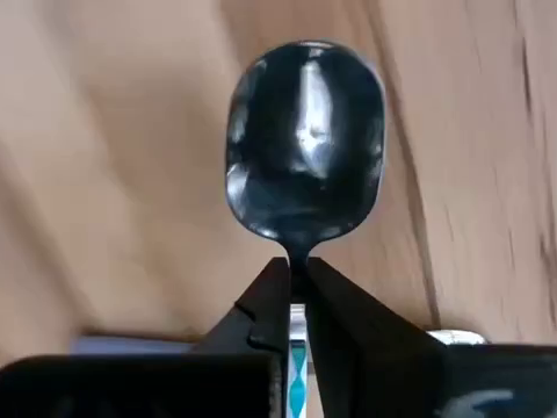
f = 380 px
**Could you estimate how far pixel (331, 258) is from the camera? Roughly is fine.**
5 inches

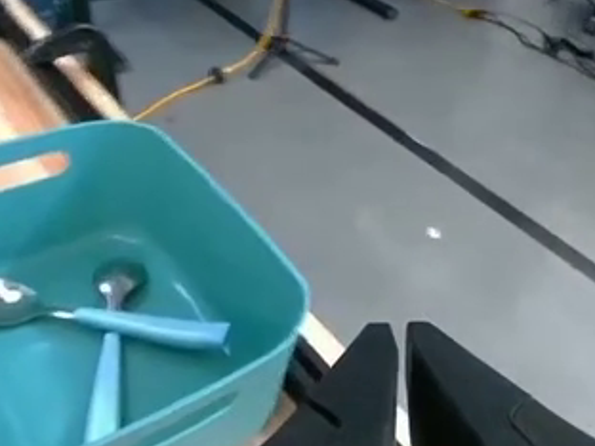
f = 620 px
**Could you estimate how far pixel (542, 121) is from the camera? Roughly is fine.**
94 inches

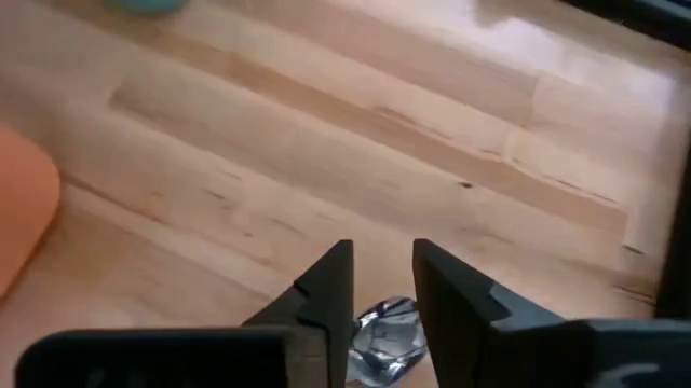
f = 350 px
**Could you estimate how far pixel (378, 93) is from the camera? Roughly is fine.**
8 inches

